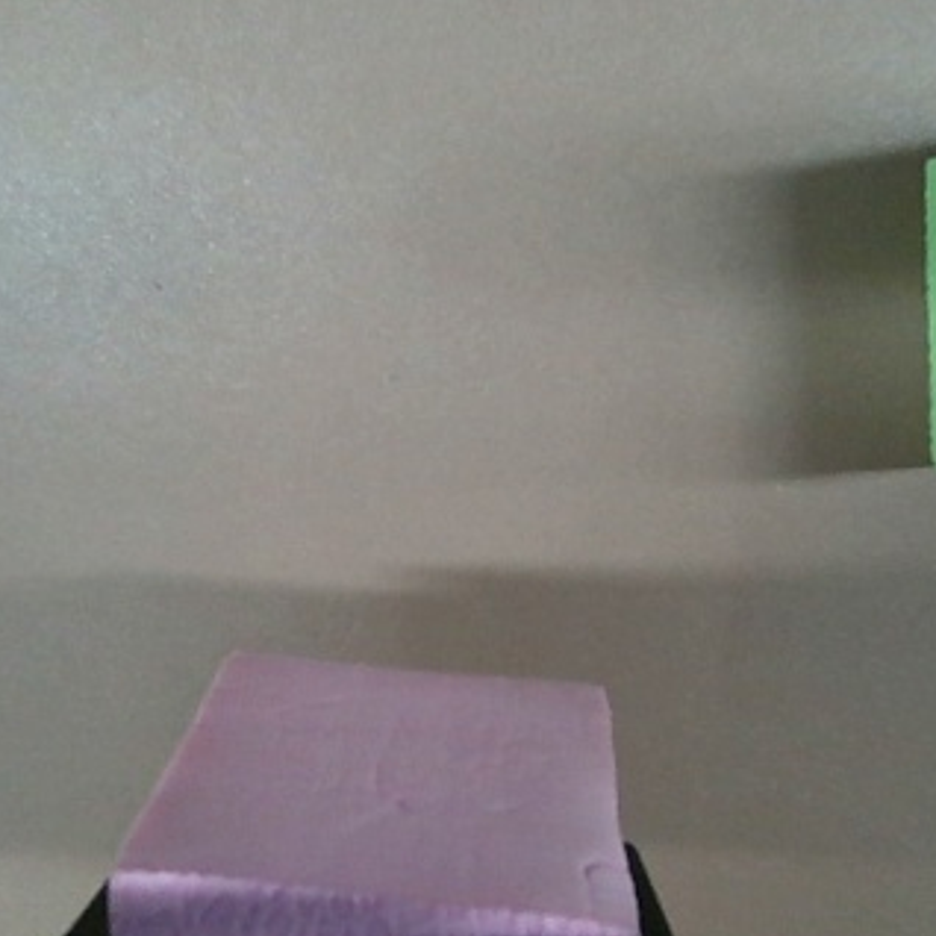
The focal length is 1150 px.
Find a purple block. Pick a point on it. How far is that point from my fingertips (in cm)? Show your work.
Where the fingertips would meet: pixel (385, 929), depth ≈ 16.4 cm
Purple block: pixel (372, 896), depth ≈ 12.4 cm
Forward = object depth - fingertip depth = 12.4 - 16.4 = -4.0 cm
Right of the fingertips ≈ 0.1 cm
Down from the fingertips ≈ -1.9 cm
Distance = √(forward² + right² + down²) = √((-4.0)² + 0.1² + (-1.9)²) = 4.4 cm
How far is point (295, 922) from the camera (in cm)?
12.4
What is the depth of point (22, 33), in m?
0.214
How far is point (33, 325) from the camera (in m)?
0.228
